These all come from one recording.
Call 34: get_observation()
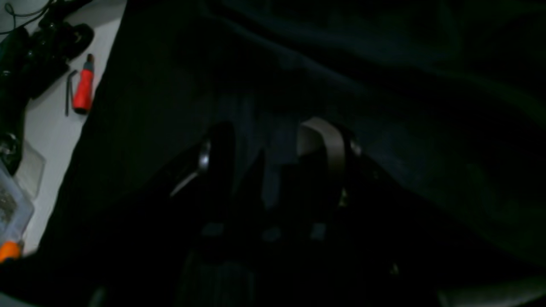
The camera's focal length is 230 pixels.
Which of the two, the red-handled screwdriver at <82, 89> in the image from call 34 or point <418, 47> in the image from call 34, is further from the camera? red-handled screwdriver at <82, 89> in the image from call 34
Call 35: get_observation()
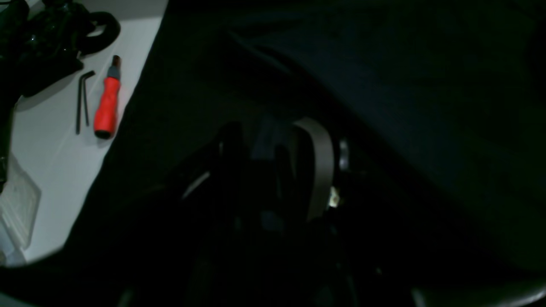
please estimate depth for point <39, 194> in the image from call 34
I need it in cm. 30.4
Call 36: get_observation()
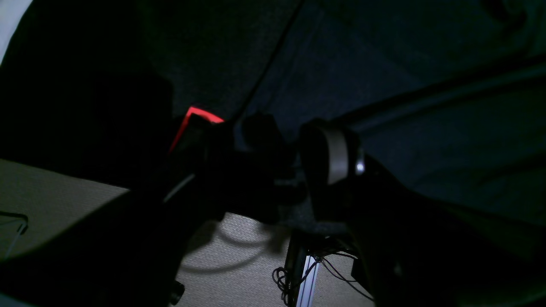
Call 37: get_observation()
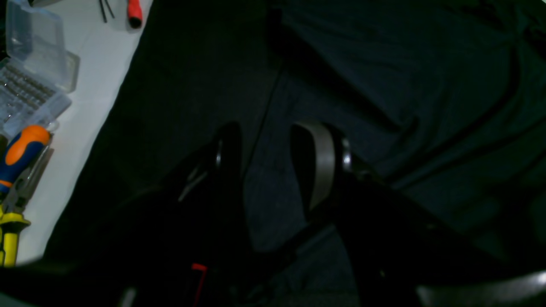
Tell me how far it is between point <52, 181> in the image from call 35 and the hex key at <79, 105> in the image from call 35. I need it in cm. 9.9
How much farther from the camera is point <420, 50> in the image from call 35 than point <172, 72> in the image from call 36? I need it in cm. 5.8
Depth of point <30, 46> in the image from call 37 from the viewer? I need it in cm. 25.5
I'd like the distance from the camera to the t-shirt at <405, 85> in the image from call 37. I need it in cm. 34.4
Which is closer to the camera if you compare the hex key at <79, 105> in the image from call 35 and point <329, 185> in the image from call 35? point <329, 185> in the image from call 35
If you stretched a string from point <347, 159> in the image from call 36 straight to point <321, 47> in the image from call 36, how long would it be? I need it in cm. 12.9
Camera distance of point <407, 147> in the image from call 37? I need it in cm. 30.4
